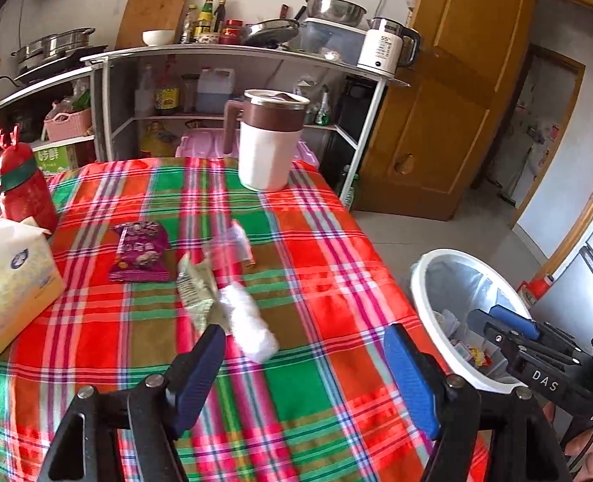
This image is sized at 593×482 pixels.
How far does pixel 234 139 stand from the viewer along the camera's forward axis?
1.269 feet

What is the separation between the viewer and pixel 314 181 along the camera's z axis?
42.0cm

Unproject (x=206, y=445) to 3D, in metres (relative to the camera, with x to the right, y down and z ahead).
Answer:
(-0.061, 0.133, 0.125)

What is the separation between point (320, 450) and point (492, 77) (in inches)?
64.01

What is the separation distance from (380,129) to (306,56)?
21.03 inches

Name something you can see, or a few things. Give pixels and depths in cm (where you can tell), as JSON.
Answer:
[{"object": "crumpled white tissue", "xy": [249, 320], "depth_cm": 18.2}, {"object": "clear plastic wrapper", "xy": [233, 244]}, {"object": "bench", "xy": [332, 263], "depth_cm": 28.2}, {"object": "purple snack packet", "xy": [139, 252], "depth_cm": 20.8}, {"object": "crushed greenish wrapper", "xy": [197, 291], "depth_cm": 20.7}]

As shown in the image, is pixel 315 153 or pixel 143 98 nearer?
pixel 143 98

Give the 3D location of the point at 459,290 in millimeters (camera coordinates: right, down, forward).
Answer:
(270, 79, 369)

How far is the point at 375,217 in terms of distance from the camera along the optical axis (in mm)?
1366

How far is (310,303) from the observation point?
9.17 inches

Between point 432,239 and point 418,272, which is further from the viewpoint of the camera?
point 432,239

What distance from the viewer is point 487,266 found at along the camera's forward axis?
0.349 metres

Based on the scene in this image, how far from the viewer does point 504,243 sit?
1.629 m

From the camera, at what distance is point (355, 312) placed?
238mm

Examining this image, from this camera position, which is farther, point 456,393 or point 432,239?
point 432,239

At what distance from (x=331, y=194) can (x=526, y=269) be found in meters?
2.046

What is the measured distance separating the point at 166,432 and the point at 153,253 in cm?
19.2

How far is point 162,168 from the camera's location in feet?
1.160
